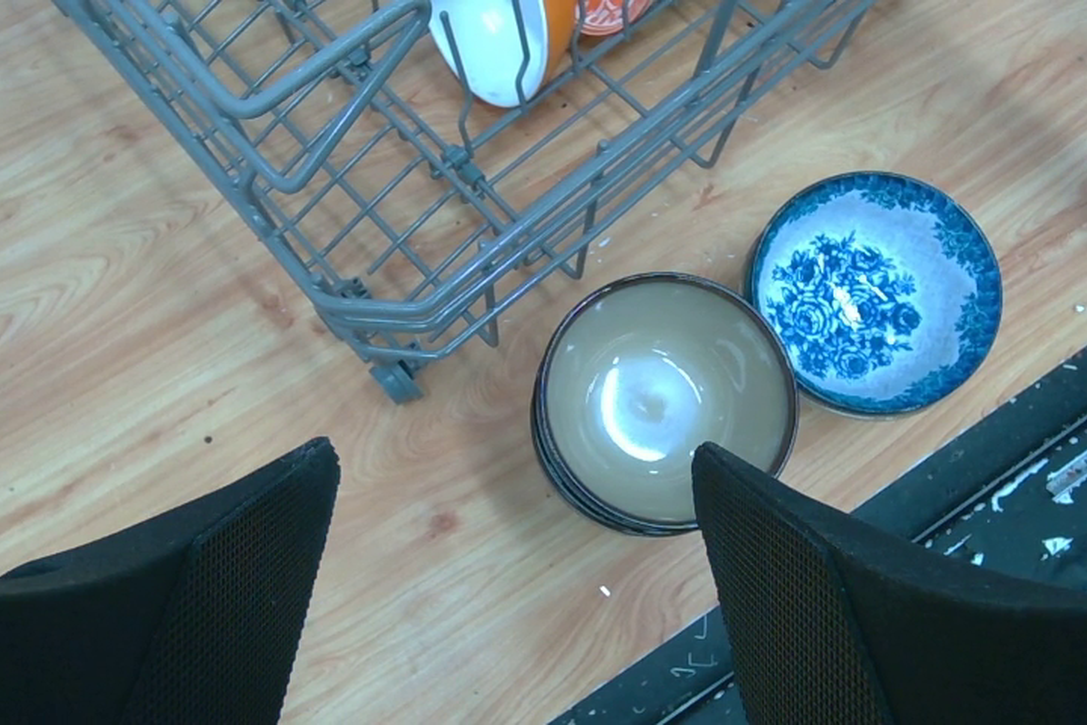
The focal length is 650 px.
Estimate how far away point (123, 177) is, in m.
0.438
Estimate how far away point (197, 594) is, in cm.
8.5
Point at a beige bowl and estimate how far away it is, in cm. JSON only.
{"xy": [666, 373], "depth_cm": 32.7}
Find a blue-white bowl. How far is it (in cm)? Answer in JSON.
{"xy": [874, 278], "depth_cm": 35.4}
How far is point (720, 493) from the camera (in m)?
0.129
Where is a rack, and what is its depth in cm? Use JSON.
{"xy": [412, 219], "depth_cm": 42.0}
